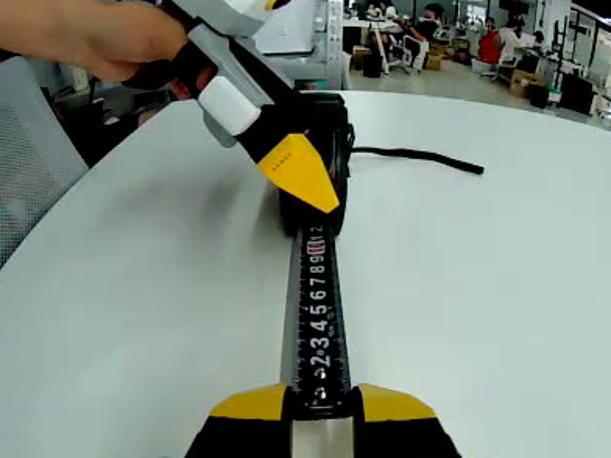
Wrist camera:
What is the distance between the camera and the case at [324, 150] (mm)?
210 mm
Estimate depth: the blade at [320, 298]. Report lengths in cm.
15.1 cm
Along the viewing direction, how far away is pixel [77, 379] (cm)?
13.8 cm
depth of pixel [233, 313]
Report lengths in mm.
179 mm
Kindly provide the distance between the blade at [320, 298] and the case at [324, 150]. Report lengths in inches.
4.0 in
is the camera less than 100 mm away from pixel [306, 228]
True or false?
False
